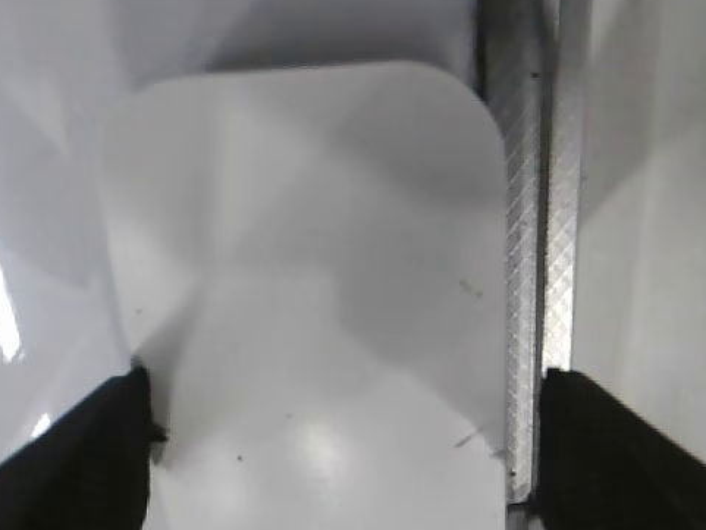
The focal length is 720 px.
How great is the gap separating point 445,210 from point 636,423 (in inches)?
1.67

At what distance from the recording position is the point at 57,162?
0.149 meters

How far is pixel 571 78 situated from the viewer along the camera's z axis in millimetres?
136

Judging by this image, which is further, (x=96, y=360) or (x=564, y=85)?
(x=96, y=360)

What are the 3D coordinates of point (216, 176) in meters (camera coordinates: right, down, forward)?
(-0.022, -0.014, 0.117)

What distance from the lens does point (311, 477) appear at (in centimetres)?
13.3

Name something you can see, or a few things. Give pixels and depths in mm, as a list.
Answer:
- eraser (313, 310): 122 mm

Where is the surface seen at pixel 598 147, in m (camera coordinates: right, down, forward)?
(0.048, -0.023, 0.143)

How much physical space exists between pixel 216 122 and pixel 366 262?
33 mm

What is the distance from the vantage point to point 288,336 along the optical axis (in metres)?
0.123

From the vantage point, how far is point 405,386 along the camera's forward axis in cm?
12.6

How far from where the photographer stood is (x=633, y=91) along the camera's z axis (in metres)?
0.138

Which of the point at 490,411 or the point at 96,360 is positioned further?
the point at 96,360

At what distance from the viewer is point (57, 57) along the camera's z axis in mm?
139

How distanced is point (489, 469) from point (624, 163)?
65 millimetres

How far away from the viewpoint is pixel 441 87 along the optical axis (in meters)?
0.113

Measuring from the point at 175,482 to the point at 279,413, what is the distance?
25mm

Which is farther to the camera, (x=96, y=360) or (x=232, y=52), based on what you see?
(x=96, y=360)
